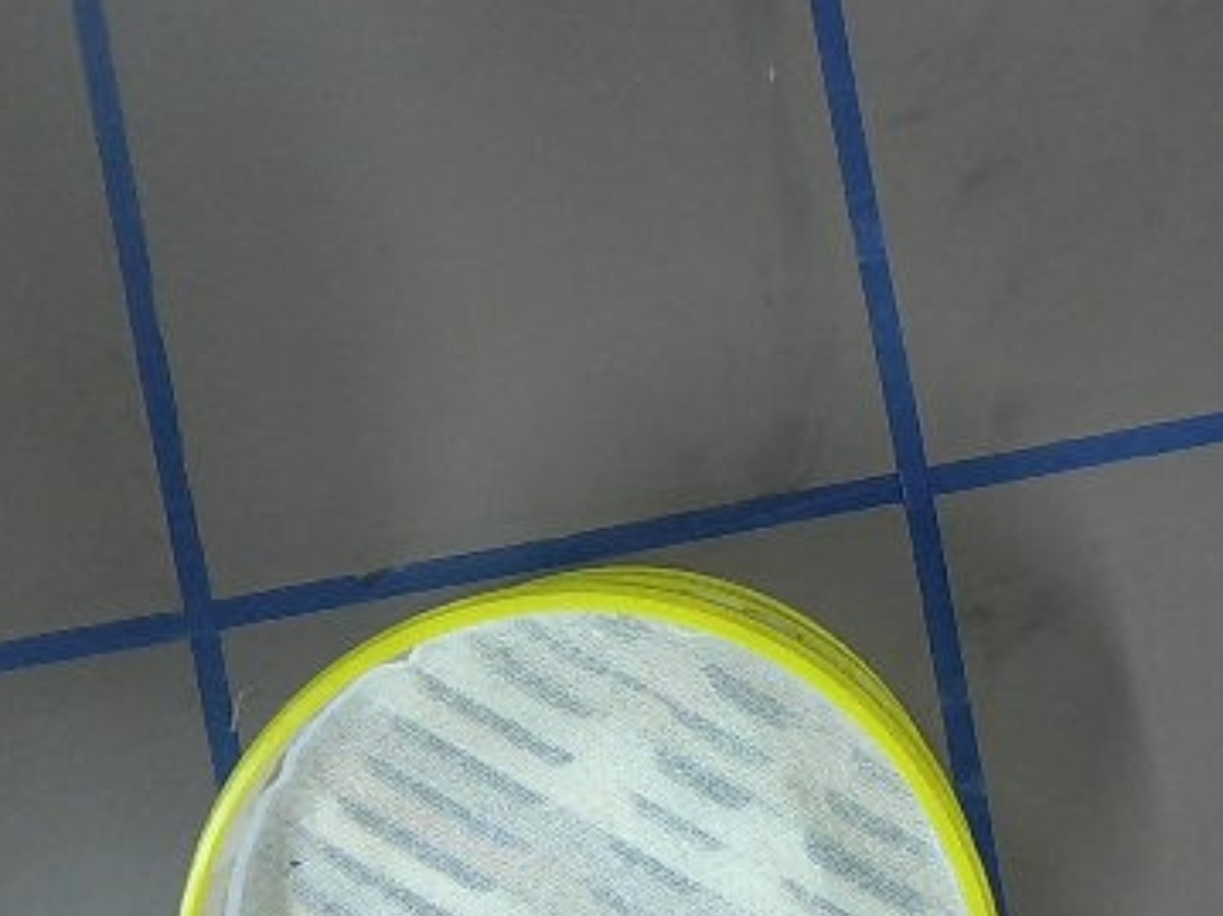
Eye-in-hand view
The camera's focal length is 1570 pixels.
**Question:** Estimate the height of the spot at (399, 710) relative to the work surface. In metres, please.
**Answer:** approximately 0.087 metres

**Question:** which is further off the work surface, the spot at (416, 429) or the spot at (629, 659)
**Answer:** the spot at (629, 659)

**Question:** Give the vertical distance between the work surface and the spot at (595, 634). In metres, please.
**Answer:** approximately 0.088 metres

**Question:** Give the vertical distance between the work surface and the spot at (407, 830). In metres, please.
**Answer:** approximately 0.085 metres

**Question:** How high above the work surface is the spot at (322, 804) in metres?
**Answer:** approximately 0.086 metres

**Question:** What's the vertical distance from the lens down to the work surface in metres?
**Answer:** approximately 0.529 metres

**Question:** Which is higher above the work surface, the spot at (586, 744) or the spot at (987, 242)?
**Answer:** the spot at (586, 744)

